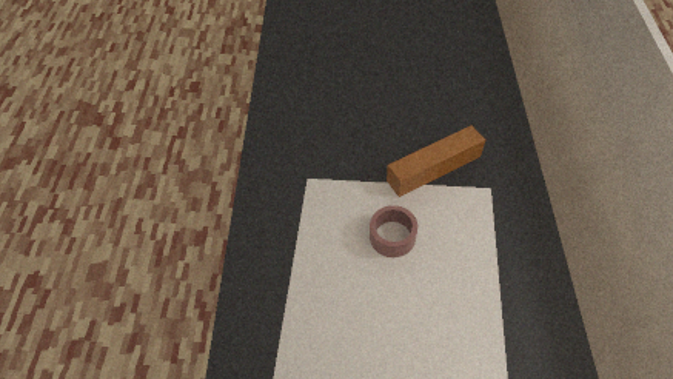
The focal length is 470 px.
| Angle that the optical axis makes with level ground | 54° |
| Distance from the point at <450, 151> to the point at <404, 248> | 0.254 m |
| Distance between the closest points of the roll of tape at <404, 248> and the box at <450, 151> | 0.055 m |
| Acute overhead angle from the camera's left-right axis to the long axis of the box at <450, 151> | 29° |
